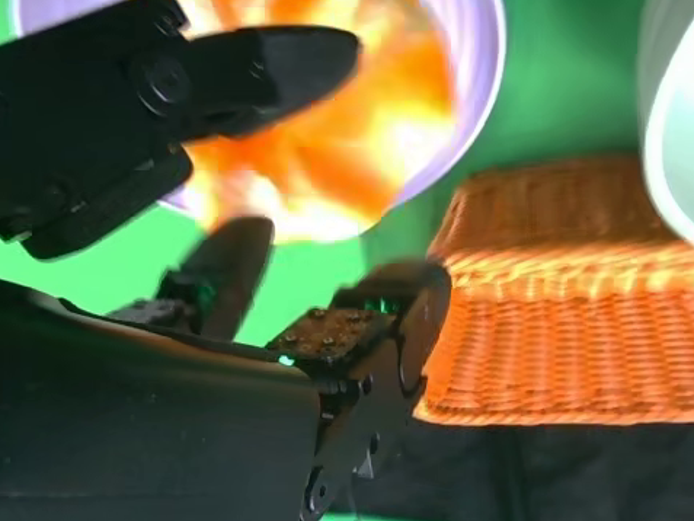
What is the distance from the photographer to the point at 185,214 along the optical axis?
318 mm

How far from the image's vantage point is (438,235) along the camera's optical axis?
0.29 metres

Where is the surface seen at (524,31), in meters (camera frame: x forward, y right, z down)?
(0.243, 0.075, -0.097)

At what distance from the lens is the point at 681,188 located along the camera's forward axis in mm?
229

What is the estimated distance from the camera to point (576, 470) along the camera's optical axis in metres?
0.78

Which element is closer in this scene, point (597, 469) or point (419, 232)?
point (419, 232)

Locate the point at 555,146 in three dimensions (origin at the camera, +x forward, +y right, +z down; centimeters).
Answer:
(29.7, 10.7, -5.9)

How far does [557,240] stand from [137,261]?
0.827 feet

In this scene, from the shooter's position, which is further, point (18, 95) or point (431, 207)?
point (431, 207)

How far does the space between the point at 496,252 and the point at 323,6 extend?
0.15m

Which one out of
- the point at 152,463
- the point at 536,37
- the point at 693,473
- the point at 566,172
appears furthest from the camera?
the point at 693,473

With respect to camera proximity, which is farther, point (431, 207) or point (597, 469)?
point (597, 469)

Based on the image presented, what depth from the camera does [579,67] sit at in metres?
0.26

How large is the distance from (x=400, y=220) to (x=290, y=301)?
11.4 cm

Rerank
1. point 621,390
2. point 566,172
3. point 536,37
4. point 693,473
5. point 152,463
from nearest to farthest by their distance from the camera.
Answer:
point 152,463, point 536,37, point 566,172, point 621,390, point 693,473

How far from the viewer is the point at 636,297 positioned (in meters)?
0.39

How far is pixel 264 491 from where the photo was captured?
0.240 ft

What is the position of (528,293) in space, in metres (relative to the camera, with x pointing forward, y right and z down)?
(0.383, 0.121, 0.022)

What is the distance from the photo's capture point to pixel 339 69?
9.8 cm

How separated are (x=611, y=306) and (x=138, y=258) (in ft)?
1.04

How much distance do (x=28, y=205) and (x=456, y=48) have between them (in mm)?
206

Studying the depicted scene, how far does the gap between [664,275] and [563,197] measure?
0.15 m

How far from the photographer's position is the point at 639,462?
0.77 m
